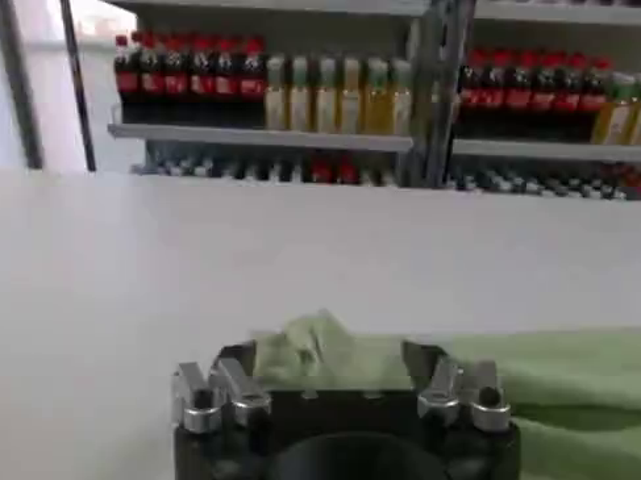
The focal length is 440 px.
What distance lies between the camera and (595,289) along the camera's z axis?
38.2 cm

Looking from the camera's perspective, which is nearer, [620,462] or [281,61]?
[620,462]

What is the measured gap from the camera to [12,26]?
1.690 metres

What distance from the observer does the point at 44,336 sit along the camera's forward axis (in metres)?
0.276

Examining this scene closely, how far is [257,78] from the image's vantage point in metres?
1.222

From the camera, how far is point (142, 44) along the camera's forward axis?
1.224m

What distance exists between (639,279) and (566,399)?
0.209 m

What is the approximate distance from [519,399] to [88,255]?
0.355 meters

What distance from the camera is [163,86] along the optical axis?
1.215 m

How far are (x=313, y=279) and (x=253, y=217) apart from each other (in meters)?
0.148

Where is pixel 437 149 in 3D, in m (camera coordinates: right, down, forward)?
(0.315, -0.245, 1.188)

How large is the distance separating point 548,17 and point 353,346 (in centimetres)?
125.5

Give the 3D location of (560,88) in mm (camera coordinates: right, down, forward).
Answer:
(676, -428, 1248)

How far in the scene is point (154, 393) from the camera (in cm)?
23.8

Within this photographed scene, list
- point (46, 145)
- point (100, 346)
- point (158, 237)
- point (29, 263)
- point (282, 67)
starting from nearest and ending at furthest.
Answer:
point (100, 346)
point (29, 263)
point (158, 237)
point (282, 67)
point (46, 145)

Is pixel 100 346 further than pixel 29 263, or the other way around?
pixel 29 263

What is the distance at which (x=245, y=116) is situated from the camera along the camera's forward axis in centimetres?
127.5

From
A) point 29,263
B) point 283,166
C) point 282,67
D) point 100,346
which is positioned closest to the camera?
point 100,346

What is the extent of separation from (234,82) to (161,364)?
110.4 centimetres

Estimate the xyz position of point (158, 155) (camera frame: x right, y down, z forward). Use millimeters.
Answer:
(-559, -290, 1481)

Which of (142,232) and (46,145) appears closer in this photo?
(142,232)

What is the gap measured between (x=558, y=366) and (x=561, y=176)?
1.431 meters

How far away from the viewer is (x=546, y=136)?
4.228 ft
